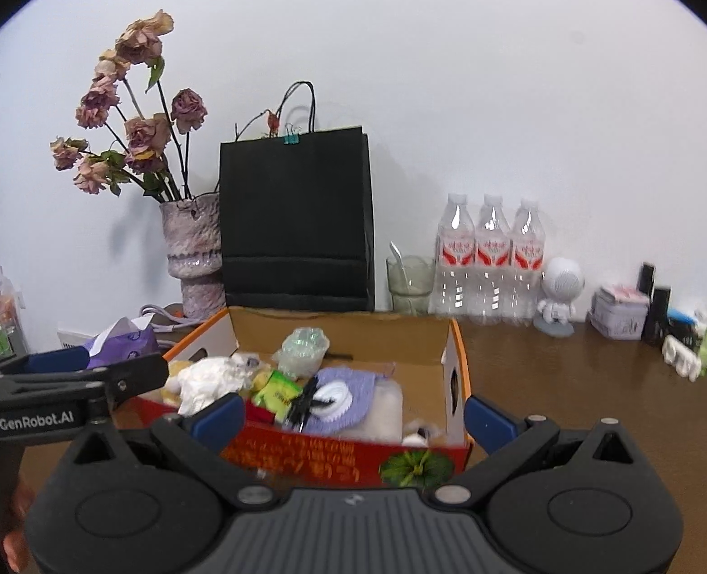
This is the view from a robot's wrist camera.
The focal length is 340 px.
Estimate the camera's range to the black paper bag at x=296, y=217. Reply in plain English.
Somewhere near 19.9 inches.
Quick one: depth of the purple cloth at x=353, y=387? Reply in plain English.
Roughly 12.4 inches.
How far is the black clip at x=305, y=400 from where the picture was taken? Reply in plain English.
Around 11.9 inches.
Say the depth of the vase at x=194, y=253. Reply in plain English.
Somewhere near 21.7 inches.
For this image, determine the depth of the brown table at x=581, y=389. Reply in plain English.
It's roughly 14.0 inches from the lens.
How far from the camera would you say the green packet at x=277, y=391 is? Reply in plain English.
Somewhere near 13.2 inches.
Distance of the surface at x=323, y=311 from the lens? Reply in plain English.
Close to 21.1 inches.
